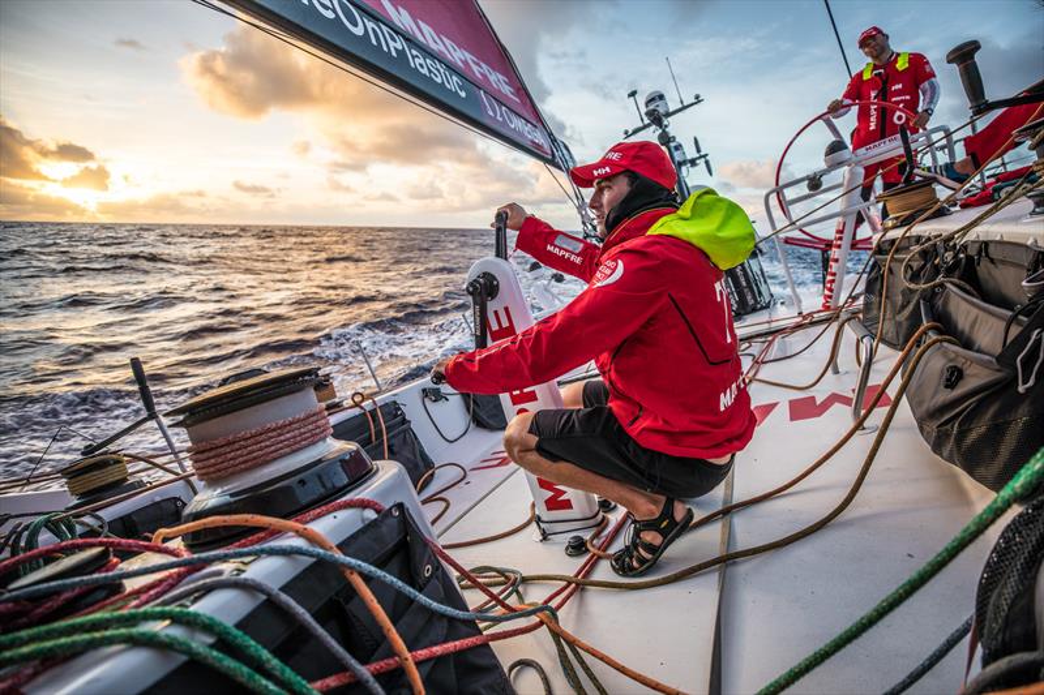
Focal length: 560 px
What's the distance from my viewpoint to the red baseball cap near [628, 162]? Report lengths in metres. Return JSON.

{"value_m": 1.36}

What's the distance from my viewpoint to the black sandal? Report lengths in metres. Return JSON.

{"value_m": 1.25}

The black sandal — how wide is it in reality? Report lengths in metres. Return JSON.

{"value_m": 0.12}

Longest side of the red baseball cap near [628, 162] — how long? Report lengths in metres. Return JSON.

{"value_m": 0.25}

